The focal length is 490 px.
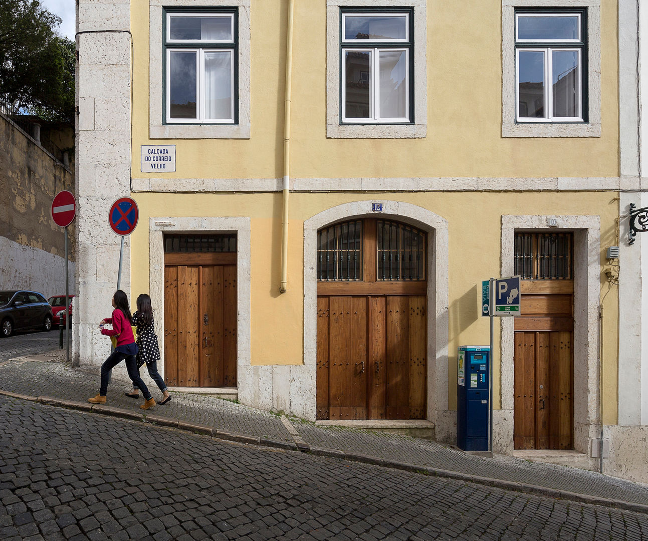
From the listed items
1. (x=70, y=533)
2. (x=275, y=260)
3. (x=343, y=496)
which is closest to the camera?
(x=70, y=533)

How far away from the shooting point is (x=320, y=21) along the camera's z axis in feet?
25.4

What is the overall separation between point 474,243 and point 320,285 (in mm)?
2518

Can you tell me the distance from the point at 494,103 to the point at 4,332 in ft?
49.7

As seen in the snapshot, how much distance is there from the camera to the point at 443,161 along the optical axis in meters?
7.77

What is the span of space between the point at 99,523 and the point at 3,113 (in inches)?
811

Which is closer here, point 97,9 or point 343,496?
point 343,496

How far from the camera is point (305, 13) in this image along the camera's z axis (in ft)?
25.4

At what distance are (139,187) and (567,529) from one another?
23.2ft

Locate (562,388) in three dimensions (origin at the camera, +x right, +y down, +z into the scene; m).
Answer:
(3.88, 1.93, 8.00)

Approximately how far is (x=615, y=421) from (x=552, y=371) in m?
1.13

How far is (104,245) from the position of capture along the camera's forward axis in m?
7.62

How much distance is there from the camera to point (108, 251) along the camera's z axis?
760 centimetres

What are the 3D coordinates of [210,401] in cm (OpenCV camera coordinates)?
(-167, 194, 724)

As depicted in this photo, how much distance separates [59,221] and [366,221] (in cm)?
500

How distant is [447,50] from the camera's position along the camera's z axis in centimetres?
780

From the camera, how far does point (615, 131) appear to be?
7816mm

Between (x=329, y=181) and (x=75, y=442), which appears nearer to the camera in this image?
(x=75, y=442)

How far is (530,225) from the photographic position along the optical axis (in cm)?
775

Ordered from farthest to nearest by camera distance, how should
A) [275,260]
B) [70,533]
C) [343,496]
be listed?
[275,260] → [343,496] → [70,533]

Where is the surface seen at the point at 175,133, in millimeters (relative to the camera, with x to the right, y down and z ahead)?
(-2319, -2142, 7672)

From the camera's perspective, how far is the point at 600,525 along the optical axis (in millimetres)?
5035

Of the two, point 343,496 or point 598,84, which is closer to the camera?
point 343,496
